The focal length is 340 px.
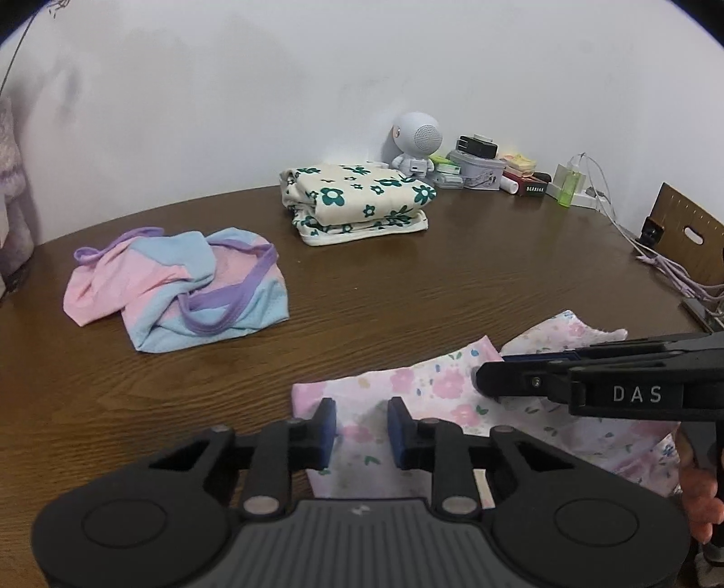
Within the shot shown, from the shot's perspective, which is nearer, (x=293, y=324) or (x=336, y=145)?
(x=293, y=324)

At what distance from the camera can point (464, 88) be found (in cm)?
51.5

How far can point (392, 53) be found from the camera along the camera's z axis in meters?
0.422

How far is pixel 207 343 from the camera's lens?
0.722 ft

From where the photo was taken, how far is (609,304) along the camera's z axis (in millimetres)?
330

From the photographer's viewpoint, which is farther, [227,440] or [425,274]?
[425,274]

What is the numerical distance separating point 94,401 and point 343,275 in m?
0.229

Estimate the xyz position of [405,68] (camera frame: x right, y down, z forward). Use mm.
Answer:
(75, -448, 451)

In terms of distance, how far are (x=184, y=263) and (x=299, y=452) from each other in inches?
8.48

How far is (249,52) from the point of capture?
1.110 ft

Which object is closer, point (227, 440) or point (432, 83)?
point (227, 440)

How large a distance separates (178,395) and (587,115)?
3.767ft

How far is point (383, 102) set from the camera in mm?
482

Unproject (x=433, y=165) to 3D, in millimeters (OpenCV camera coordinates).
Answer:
(129, -295, 550)

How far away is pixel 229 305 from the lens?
218mm

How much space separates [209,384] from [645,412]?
0.753 feet

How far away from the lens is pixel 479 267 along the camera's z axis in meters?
0.343
